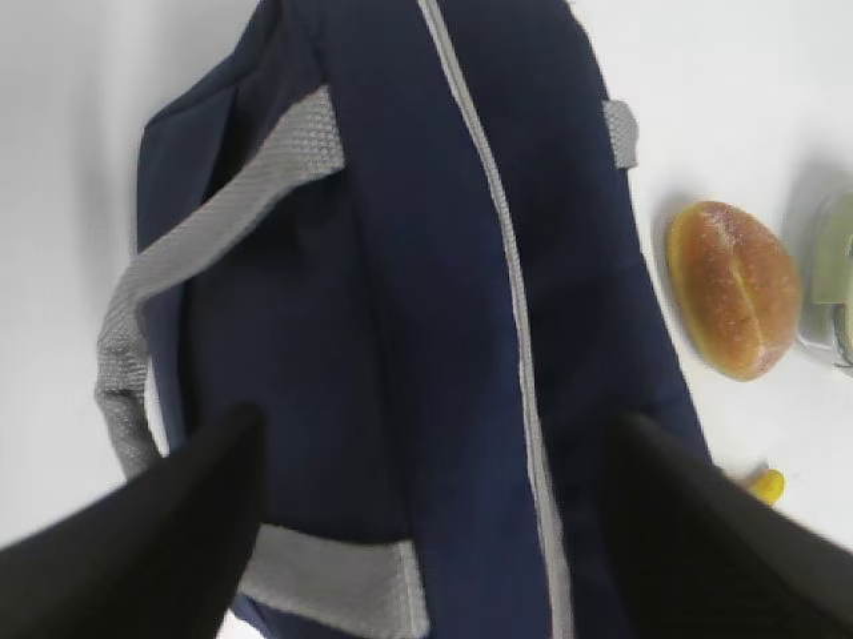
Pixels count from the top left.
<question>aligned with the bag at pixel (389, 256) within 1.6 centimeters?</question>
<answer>No</answer>
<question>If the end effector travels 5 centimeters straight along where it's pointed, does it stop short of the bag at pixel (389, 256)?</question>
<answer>No</answer>
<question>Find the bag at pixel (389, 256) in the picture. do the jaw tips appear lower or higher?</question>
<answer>Lower</answer>
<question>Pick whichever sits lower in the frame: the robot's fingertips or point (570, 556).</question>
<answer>Point (570, 556)</answer>
